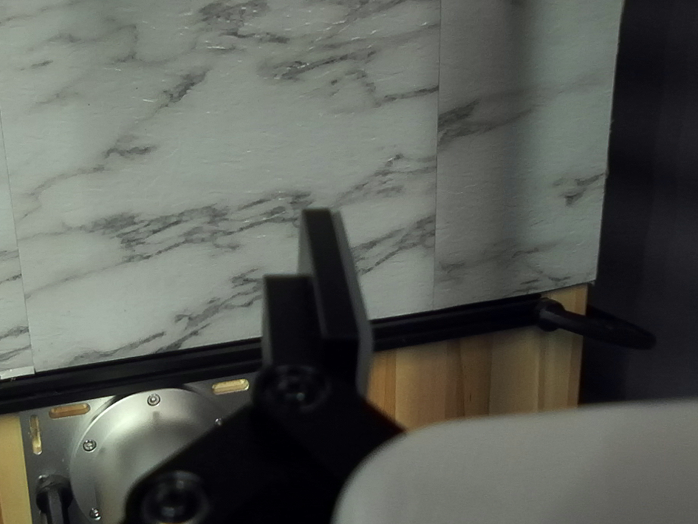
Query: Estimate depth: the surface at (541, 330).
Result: 702 mm.
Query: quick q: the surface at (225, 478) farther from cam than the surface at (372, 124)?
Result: No.
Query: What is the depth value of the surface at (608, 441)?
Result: 79 mm.
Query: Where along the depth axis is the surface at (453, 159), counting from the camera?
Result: 619 mm.
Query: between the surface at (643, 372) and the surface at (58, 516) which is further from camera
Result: The surface at (643, 372).
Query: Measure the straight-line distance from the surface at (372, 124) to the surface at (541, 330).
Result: 246 mm.
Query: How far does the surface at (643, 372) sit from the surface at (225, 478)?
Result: 809 mm.
